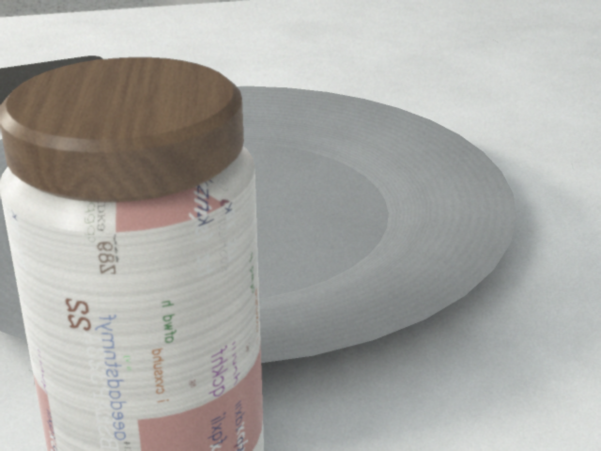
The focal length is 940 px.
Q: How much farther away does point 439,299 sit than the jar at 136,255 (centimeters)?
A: around 12.6 cm
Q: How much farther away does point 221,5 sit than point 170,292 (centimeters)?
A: around 49.3 cm
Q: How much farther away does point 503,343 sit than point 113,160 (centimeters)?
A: around 13.6 cm
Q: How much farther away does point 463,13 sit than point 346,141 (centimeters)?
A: around 21.7 cm
